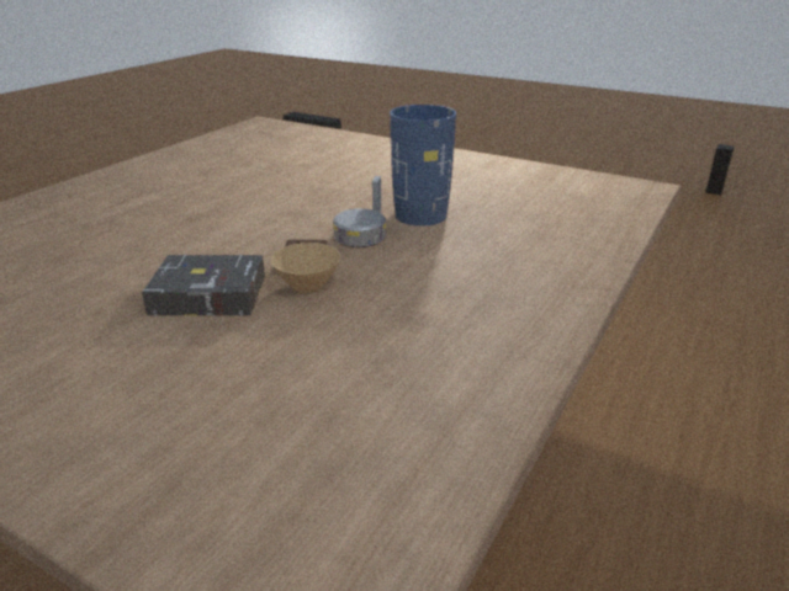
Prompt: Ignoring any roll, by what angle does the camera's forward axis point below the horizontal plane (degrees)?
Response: 30

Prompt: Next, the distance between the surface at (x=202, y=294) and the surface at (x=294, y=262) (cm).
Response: 15

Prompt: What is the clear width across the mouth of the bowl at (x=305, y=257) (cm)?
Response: 9

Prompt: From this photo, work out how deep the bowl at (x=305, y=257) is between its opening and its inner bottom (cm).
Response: 4

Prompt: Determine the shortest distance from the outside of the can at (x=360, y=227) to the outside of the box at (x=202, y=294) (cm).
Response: 14

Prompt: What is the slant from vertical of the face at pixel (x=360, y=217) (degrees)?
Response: 90

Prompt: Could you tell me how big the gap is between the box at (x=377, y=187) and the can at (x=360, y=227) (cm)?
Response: 1

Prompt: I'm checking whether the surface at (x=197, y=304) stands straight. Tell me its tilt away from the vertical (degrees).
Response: 0

